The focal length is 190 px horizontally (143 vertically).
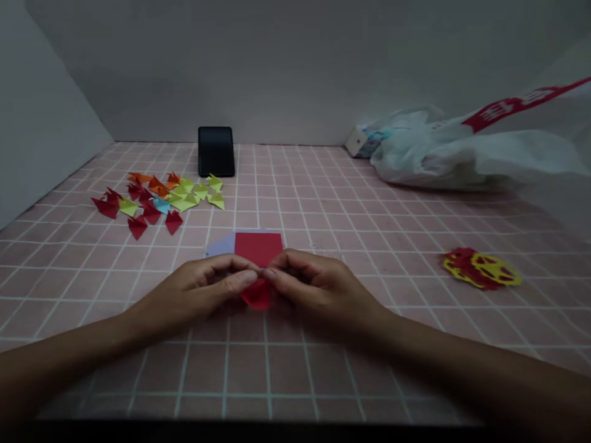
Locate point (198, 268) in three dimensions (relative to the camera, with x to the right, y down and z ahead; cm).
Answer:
(-8.7, 5.8, 15.7)

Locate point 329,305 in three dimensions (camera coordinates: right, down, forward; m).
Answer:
(0.025, 0.089, 0.164)

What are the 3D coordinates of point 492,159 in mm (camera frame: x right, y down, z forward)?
(276, -120, 380)

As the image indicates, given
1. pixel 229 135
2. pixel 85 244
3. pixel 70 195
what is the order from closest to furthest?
1. pixel 85 244
2. pixel 70 195
3. pixel 229 135

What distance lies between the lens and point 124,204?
268 millimetres

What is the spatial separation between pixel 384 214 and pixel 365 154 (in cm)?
23.8

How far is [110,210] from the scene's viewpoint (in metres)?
0.251

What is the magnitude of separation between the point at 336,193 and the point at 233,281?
328mm

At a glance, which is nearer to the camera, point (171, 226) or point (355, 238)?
point (171, 226)

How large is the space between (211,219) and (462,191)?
523mm

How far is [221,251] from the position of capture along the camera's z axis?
0.262m

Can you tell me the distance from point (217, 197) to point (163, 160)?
0.223m

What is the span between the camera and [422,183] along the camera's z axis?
45.2cm

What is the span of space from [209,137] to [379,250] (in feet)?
1.439

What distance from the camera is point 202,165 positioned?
0.377 m

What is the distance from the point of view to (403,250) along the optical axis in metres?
0.347

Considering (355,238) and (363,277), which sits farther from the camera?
(355,238)

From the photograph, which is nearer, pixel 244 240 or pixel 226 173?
pixel 244 240

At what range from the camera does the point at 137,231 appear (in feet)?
0.797

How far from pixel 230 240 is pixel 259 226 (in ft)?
0.192

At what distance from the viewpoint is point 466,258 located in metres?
0.358

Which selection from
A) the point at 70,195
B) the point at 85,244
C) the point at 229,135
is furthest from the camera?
the point at 229,135

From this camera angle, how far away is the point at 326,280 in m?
0.176
